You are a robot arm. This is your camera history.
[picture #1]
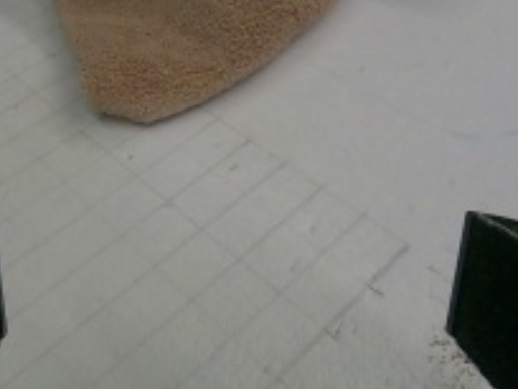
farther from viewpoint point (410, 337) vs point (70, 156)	Point (70, 156)
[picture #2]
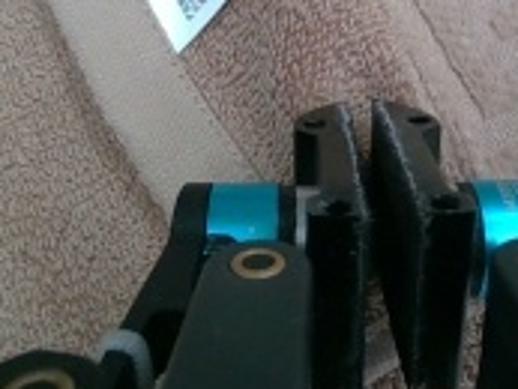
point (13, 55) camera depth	13 cm
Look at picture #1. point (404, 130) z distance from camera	25 cm
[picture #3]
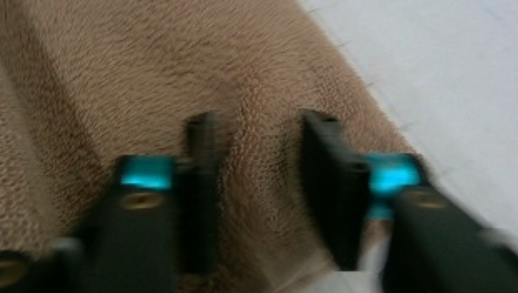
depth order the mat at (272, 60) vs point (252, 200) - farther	The mat at (272, 60)
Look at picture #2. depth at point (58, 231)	11 cm
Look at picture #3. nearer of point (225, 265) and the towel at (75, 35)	Point (225, 265)
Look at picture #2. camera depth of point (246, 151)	11 cm
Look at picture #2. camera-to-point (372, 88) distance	11 cm
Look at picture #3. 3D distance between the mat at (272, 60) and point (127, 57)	5 cm
